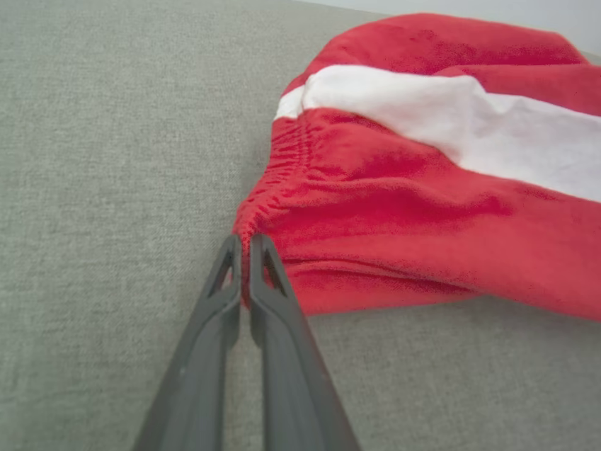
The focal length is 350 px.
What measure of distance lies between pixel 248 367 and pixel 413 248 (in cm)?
7.1

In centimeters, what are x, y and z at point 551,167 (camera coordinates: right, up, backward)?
(11.0, 2.6, -16.9)

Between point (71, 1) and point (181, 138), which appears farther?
point (71, 1)

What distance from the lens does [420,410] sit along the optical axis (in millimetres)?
122

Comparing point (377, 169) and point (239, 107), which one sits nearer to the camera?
point (377, 169)

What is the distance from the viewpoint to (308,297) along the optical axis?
0.394ft

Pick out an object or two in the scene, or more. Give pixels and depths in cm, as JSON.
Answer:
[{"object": "garment", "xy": [460, 198], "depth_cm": 14.8}]

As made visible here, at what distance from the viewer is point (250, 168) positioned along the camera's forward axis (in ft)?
0.491

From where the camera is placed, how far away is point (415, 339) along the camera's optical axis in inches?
5.23

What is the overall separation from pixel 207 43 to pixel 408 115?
5.16 inches

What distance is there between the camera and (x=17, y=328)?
0.306 feet

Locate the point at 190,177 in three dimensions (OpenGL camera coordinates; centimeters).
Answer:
(-4.5, 2.0, -13.8)

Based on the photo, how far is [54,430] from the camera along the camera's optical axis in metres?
0.086

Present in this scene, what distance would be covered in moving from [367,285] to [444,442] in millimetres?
54

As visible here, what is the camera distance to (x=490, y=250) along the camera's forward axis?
141mm

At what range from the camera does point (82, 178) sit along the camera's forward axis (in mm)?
124

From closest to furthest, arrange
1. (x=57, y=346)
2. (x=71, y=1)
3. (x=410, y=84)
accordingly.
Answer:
(x=57, y=346) → (x=410, y=84) → (x=71, y=1)

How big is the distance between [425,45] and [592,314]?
128 mm
